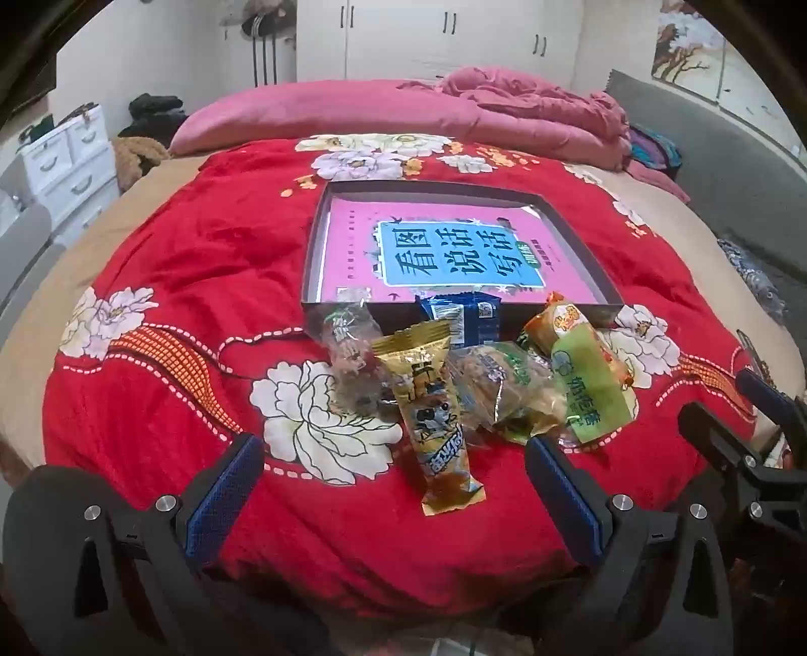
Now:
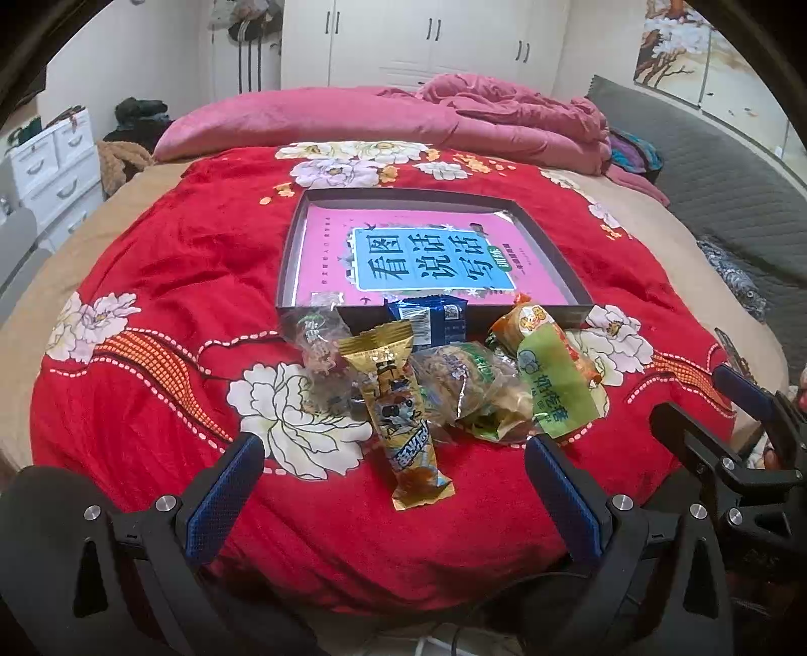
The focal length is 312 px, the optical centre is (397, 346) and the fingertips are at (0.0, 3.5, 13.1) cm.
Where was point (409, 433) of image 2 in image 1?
[444, 438]
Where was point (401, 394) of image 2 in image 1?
[437, 397]
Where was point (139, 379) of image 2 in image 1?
[156, 376]
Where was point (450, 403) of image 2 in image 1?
[486, 406]
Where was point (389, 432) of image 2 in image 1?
[423, 436]
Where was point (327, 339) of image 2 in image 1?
[357, 337]
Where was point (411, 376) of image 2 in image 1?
[448, 378]
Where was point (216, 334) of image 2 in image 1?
[237, 330]
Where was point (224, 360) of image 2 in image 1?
[247, 358]
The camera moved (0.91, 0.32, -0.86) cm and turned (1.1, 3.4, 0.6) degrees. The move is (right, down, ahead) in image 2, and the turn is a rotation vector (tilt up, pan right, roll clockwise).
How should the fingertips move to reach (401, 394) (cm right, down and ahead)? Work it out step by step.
In image 1: (437, 397)
Lens distortion: small
Corrected for the turn = (437, 397) rotated by (-1.1, -3.4, -0.6) degrees = (419, 403)
Disparity in x = 419 - 401 = 18 px
Pixels from centre = 419 - 397 = 22 px
Depth = (focal length · move right - pixels from centre · move ahead) / disparity = (312 · 0.91 - 22 · (-0.86)) / 18 = (283.92 - (-18.92)) / 18 = 302.84 / 18 = 16.8 cm
Right of the camera = (x - centre x) · depth / focal length = (401 - 397) · 16.8 / 312 = 0.2 cm
Down from the camera = (y - centre y) · depth / focal length = (394 - 346) · 16.8 / 312 = 2.6 cm
From the fingertips = (right, down, depth) - fingertips = (0.2, 2.6, 16.8) - (0.0, 3.5, 13.1) = (0.2, -0.9, 3.7) cm
Between the fingers? no
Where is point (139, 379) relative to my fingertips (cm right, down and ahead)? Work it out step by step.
In image 1: (156, 376)
Lens distortion: too large to triangulate
Depth ≈ 18.9 cm
Right of the camera ≈ -21.1 cm
Down from the camera ≈ 2.7 cm
From the fingertips = (right, down, depth) - fingertips = (-21.1, 2.7, 18.9) - (0.0, 3.5, 13.1) = (-21.1, -0.8, 5.8) cm
Between the fingers? no
